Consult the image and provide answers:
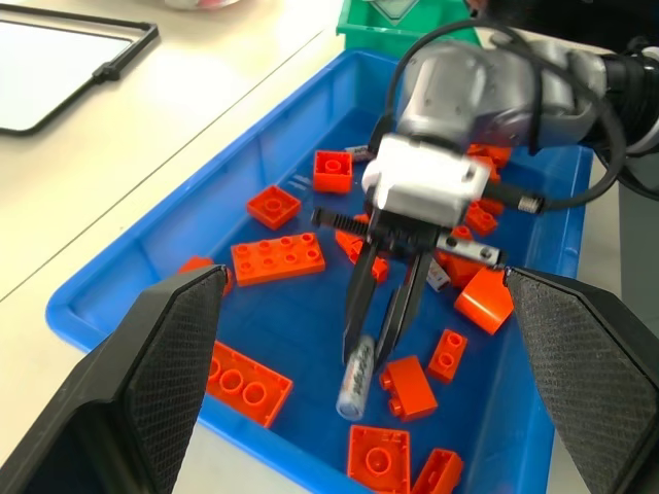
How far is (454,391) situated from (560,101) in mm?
181

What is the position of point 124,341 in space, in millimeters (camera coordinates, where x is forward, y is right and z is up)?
(64, -33, -14)

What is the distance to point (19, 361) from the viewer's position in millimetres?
232

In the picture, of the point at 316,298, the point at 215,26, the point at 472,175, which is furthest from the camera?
the point at 215,26

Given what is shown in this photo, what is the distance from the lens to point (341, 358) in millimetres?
244

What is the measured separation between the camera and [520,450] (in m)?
0.171

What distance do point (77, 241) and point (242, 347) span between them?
155 mm

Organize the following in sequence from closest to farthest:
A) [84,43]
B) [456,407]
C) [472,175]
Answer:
[472,175] < [456,407] < [84,43]

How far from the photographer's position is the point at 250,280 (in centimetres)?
27.0

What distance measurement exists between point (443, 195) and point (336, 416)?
131 mm

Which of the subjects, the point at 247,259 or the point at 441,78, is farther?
the point at 247,259

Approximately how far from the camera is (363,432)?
207 millimetres

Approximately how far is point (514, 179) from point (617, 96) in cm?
11.5

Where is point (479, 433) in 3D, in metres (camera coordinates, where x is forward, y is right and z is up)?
(0.220, 0.081, -0.100)

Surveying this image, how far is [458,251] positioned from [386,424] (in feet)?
0.340

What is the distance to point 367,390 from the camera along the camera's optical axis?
0.695ft

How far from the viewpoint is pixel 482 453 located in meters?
0.209

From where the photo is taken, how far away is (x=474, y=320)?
25.6 centimetres

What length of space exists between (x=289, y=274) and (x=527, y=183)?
231 mm

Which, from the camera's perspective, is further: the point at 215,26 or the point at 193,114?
the point at 215,26

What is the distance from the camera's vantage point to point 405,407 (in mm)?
215

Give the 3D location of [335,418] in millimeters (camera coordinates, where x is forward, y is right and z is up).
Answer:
(220, 3, -91)

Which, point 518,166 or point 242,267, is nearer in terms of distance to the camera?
point 242,267
